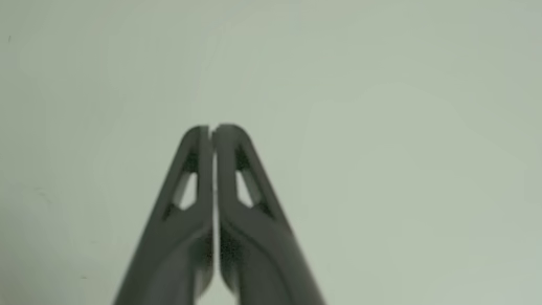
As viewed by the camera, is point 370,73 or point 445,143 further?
point 445,143

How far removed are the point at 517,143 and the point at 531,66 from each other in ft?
0.440

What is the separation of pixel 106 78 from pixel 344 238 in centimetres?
50.7

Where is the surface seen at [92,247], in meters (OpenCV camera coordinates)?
(-0.324, 0.175, 0.923)

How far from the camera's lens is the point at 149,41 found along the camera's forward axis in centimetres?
71.5

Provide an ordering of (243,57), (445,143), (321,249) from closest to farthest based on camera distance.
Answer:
1. (243,57)
2. (445,143)
3. (321,249)

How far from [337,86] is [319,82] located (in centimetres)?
2.8

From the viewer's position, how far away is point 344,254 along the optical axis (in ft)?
3.211

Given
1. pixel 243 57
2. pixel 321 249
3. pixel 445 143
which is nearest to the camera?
pixel 243 57

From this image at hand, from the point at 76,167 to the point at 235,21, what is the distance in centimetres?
36.2

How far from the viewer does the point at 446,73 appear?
793 millimetres

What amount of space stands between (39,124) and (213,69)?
0.294 meters

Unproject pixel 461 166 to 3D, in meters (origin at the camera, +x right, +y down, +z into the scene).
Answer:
(0.310, 0.020, 0.888)

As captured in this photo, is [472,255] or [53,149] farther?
[472,255]

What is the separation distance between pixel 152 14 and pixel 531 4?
530mm

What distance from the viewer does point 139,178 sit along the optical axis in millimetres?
847

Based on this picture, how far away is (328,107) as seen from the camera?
0.805 metres

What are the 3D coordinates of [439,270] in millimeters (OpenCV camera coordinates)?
(310, 216, 1018)

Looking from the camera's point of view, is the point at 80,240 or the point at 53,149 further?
the point at 80,240

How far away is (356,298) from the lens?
1.044 metres

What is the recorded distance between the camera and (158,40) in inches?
28.21

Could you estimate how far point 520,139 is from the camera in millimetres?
869

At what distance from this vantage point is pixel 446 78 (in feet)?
2.615
